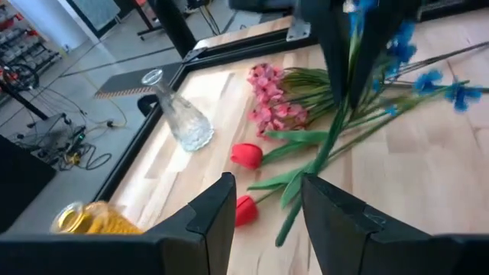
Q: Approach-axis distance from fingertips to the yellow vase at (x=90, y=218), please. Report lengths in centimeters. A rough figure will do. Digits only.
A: 15
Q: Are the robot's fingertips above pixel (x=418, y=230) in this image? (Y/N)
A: Y
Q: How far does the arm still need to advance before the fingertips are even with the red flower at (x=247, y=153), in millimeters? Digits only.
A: 227
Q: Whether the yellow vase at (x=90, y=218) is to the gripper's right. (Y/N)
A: N
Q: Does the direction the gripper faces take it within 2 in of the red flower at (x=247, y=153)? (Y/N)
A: N
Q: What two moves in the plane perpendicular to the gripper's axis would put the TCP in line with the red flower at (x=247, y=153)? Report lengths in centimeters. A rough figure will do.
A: left 1; down 8
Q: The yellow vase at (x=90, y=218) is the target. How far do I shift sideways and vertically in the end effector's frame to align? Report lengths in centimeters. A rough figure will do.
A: left 20; down 14
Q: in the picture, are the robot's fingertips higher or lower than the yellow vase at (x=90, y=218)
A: higher
